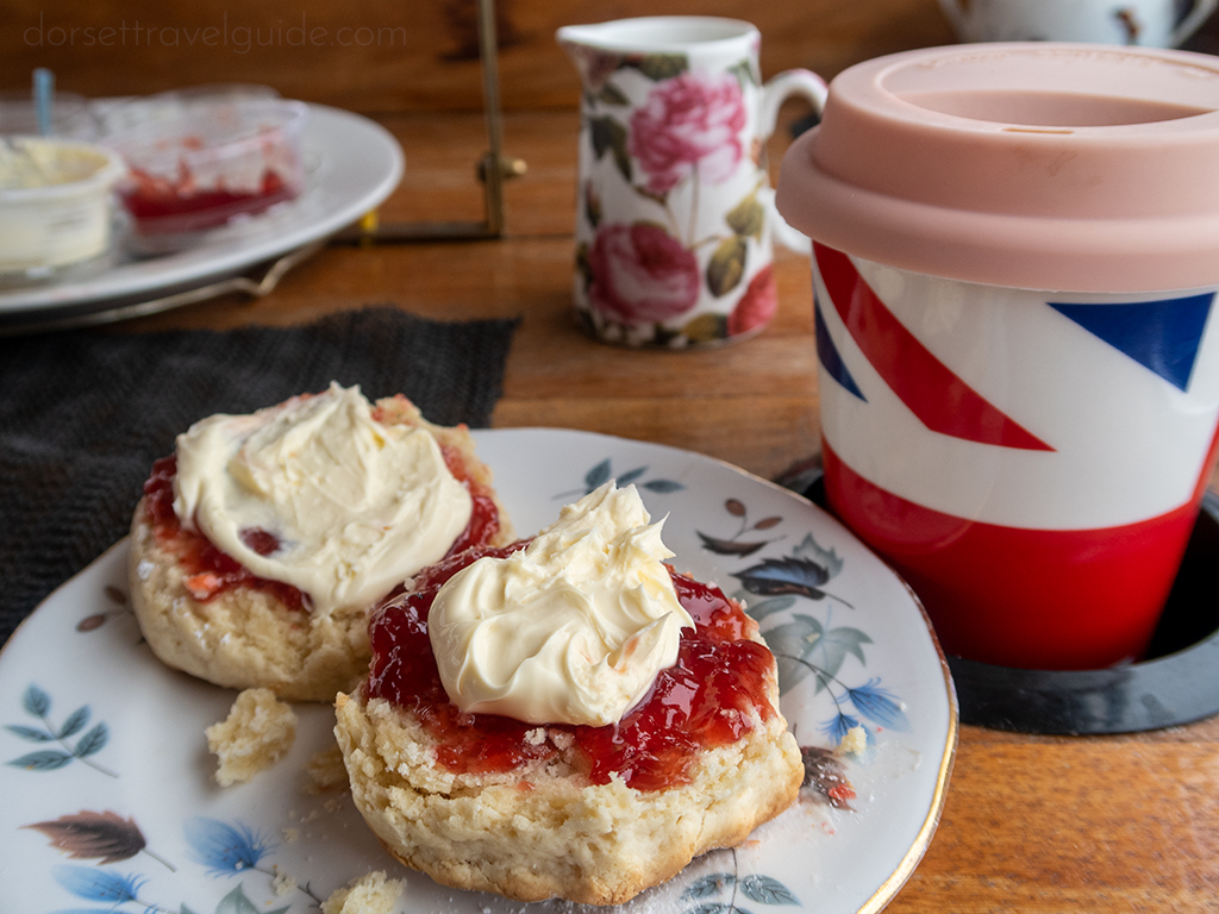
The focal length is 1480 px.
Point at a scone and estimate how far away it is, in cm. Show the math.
Pixel: (566, 770)
Endpoints: (336, 730), (785, 730)
Apparent size = 785 - 336 = 449 px
Real size: about 6.6 cm
Depth = focal length * real size / apparent size = 1480 * 6.6 / 449 = 21.8 cm
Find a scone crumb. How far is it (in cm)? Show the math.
Pixel: (251, 737)
Endpoints: (216, 781), (281, 701)
Apparent size = sqrt((281 - 216)^2 + (781 - 701)^2) = 103 px
Real size: about 1.7 cm
Depth = focal length * real size / apparent size = 1480 * 1.7 / 103 = 24.4 cm
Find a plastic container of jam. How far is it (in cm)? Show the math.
Pixel: (205, 161)
Endpoints: (119, 188), (302, 130)
Apparent size = sqrt((302 - 119)^2 + (188 - 130)^2) = 192 px
Real size: about 5.6 cm
Depth = focal length * real size / apparent size = 1480 * 5.6 / 192 = 43.2 cm
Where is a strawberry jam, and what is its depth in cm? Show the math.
Pixel: (606, 751)
Endpoints: (368, 677), (770, 707)
Apparent size = sqrt((770 - 368)^2 + (707 - 677)^2) = 403 px
Real size: about 6.0 cm
Depth = focal length * real size / apparent size = 1480 * 6.0 / 403 = 22.0 cm
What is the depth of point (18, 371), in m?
0.38
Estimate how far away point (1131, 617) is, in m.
0.26
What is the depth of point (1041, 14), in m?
0.45
